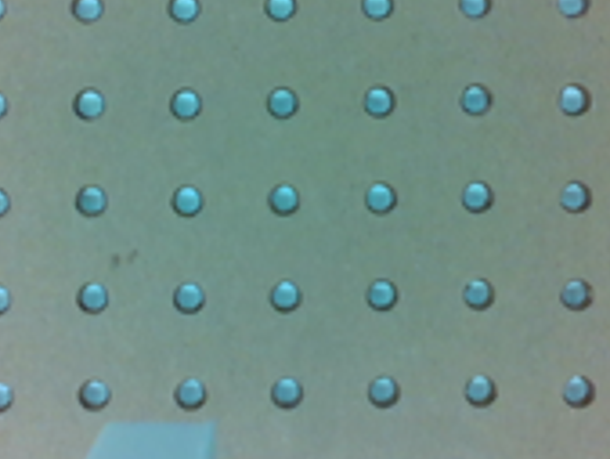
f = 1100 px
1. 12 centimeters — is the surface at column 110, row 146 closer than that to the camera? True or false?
false
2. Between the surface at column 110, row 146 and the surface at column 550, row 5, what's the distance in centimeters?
12.2
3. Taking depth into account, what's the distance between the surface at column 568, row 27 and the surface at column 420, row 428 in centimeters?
11.3
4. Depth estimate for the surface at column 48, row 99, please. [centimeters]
29.1
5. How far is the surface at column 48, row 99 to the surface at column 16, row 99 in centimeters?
0.9
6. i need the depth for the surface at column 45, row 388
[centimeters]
29.6
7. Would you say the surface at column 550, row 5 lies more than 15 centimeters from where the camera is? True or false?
true
